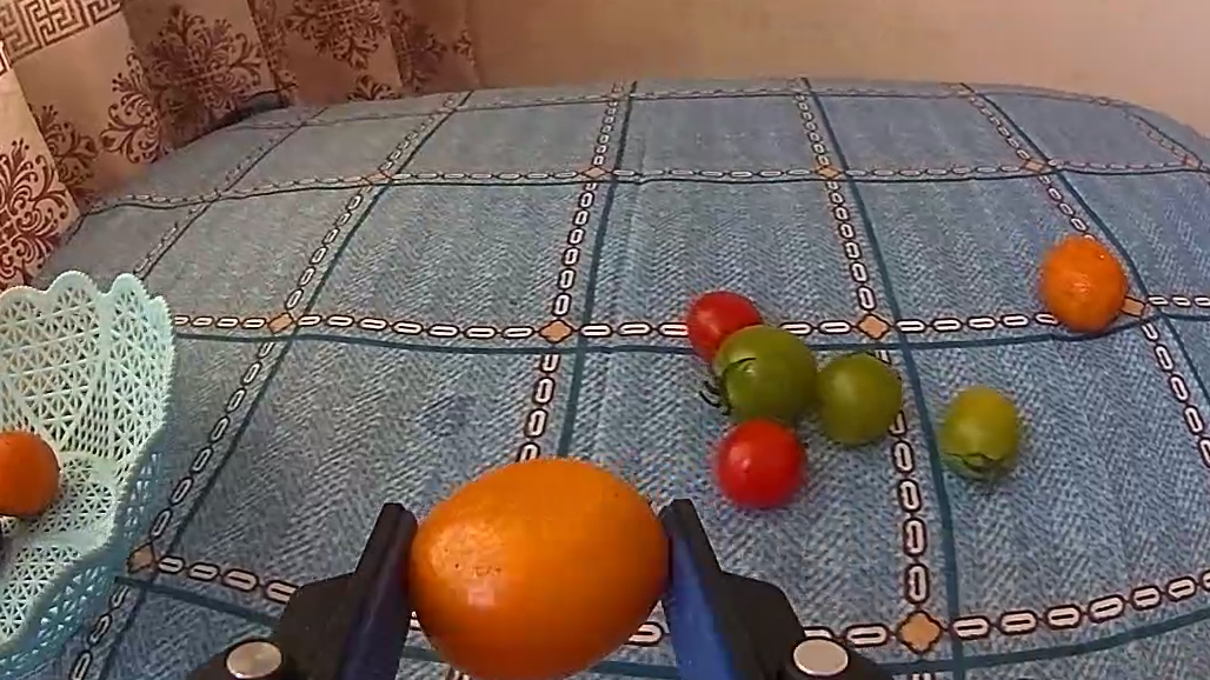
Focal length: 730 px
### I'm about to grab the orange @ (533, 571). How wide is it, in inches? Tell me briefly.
The breadth of the orange @ (533, 571) is about 1.5 inches.

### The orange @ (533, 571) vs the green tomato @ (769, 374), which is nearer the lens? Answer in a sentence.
In the depth comparison of the orange @ (533, 571) and the green tomato @ (769, 374), the closer one is the orange.

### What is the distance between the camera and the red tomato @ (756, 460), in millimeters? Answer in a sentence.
The camera sees the red tomato @ (756, 460) at a depth of 203 millimeters.

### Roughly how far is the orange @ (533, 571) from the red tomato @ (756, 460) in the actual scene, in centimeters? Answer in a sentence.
distance from the orange @ (533, 571) to the red tomato @ (756, 460) is roughly 12.3 centimeters

